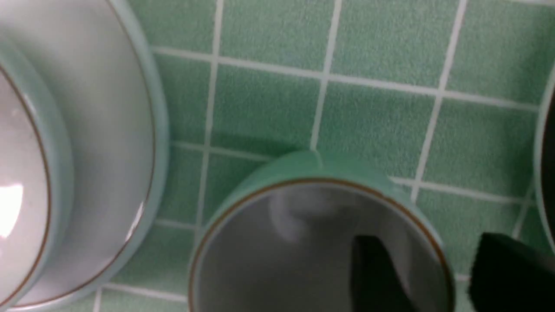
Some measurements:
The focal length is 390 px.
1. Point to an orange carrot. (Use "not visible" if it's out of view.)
not visible
